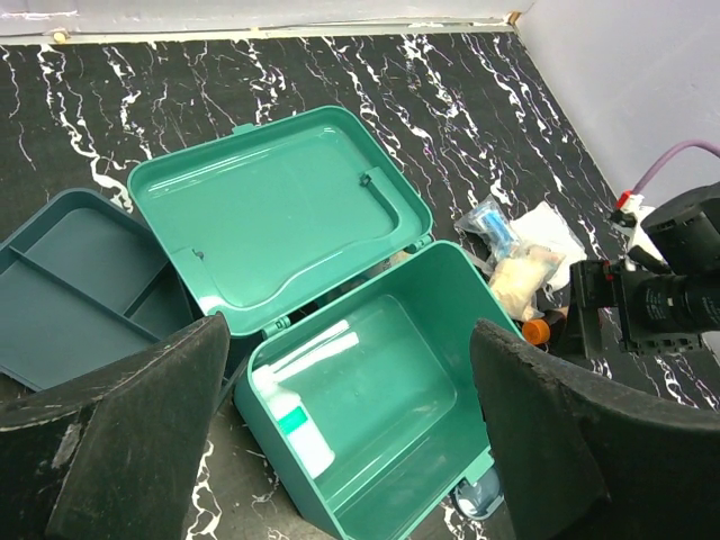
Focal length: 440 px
From this vantage point, how far off is the orange cap near (536,331) (cm)? 49.1 cm.
Tell me the gap between the fingertips and the white bottle near (286,405). In cm, please. 23.8 cm.
L/R offset to the orange cap near (536,331) from the tips (cm)? Right by 20.6 cm.
